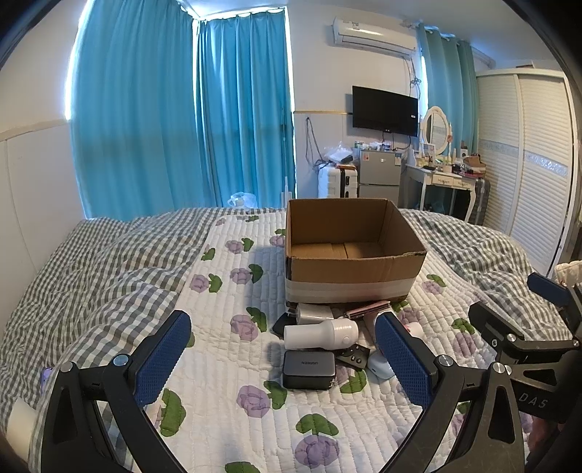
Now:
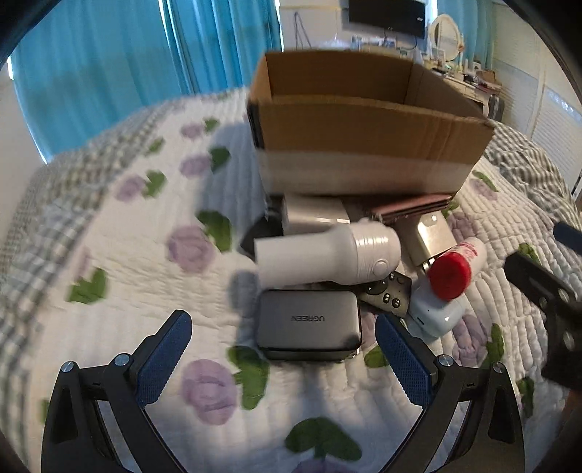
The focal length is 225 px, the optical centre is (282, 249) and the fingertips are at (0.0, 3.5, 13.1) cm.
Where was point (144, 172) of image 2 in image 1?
[206, 274]
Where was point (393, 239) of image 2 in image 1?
[354, 326]
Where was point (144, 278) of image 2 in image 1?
[216, 339]
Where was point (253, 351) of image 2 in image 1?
[278, 384]
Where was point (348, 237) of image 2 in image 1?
[330, 326]
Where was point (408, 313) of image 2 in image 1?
[366, 366]
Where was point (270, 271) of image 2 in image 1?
[290, 342]
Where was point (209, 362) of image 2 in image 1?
[254, 387]
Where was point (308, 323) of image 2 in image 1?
[309, 365]
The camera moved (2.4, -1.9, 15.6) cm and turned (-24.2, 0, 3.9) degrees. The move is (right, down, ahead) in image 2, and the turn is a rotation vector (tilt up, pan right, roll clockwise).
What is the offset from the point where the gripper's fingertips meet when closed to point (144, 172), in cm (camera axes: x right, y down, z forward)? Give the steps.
Same point in image 1: (206, 274)
Lens distortion: too large to triangulate
Depth: about 22.1 cm
Right of the camera: about -16.5 cm
Down from the camera: about -9.3 cm
From the fingertips = (right, down, depth) - fingertips = (-16.5, -9.3, 22.1) - (0.0, 3.5, 13.1) = (-16.5, -12.8, 9.0) cm
Would closing now pinch that exact spot? no
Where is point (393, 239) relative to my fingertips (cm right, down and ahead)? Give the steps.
Same point in image 1: (354, 326)
Lens distortion: small
Without the rotation = (354, 326) rotated by (24.2, 0, -3.9) degrees = (352, 223)
Shift in x = 352 - 393 = -41 px
Pixels from centre = 352 - 282 = 70 px
Depth = (focal length * move right - pixels from centre * move ahead) / shift = (225 * 2.4 - 70 * 15.6) / (-41) = (540 - 1092) / (-41) = -552 / (-41) = 13.5 cm
Right of the camera: about 7.4 cm
Down from the camera: about -0.7 cm
From the fingertips = (right, down, depth) - fingertips = (7.4, -0.7, 13.5) - (0.0, 3.5, 13.1) = (7.4, -4.2, 0.4) cm
Would closing now pinch that exact spot? no
